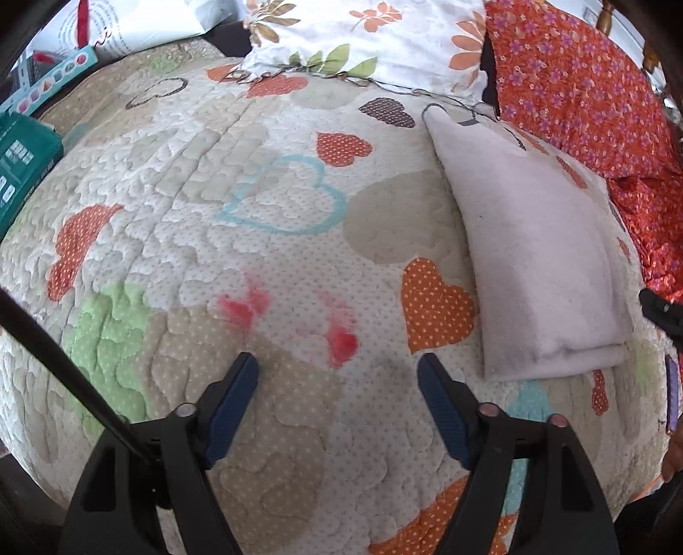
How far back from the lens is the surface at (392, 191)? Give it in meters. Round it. Roughly 0.20 meters from the viewpoint.
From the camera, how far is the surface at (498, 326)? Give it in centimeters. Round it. The camera is 12 centimeters from the surface at (498, 326).
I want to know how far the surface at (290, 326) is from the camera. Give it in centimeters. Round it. Roughly 13 centimeters from the viewpoint.
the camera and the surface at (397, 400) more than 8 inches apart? no
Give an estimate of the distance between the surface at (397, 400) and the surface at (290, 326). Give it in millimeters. About 66 millimeters, straight-line.
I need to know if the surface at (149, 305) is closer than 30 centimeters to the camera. yes
